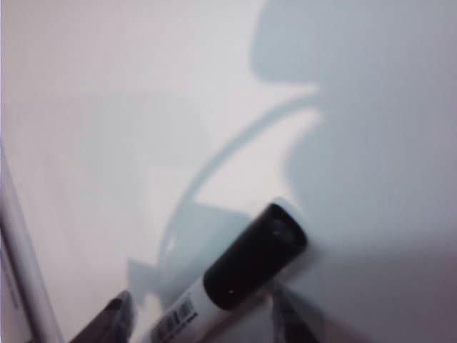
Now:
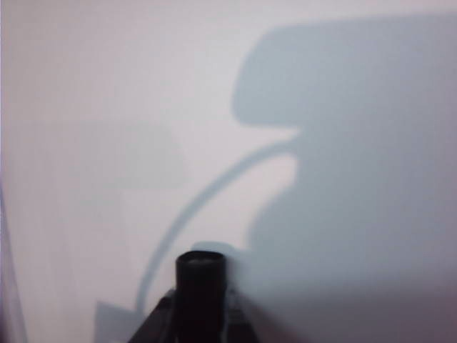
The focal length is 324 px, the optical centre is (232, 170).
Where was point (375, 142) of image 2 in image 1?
out of view
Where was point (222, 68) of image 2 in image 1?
out of view
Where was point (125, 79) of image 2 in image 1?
out of view
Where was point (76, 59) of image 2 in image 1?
out of view
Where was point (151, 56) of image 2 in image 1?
out of view
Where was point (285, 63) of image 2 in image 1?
out of view
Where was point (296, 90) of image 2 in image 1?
out of view
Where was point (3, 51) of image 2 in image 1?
out of view
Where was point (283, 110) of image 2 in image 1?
out of view
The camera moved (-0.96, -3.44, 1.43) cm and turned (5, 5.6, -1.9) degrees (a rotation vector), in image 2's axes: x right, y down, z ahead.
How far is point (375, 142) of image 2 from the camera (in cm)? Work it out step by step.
In image 1: out of view, so can't triangulate
Depth by eye ≈ 7.6 cm
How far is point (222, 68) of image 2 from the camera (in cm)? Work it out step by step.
In image 1: out of view, so can't triangulate
Depth by eye ≈ 8.8 cm
